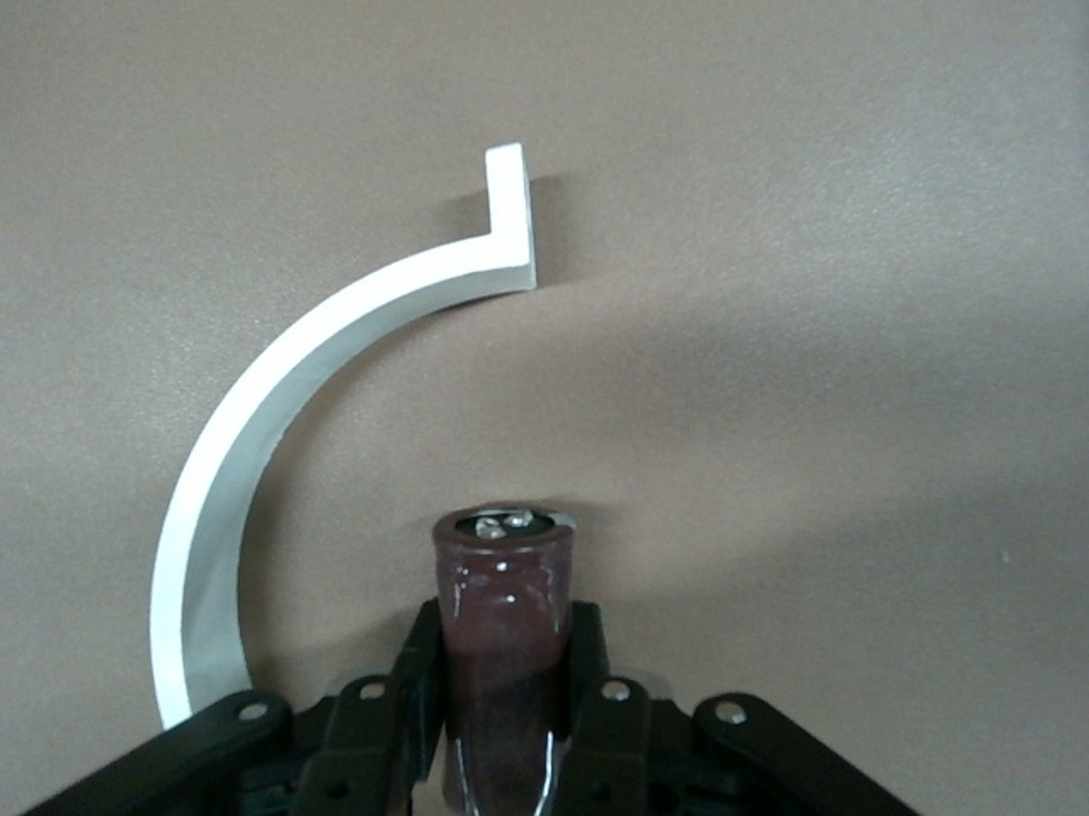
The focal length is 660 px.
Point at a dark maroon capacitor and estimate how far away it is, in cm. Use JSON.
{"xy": [501, 556], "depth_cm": 12.5}
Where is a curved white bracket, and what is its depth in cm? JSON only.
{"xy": [198, 658], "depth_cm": 13.9}
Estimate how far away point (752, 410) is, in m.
0.157
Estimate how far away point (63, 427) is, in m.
0.156
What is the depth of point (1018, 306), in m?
0.156
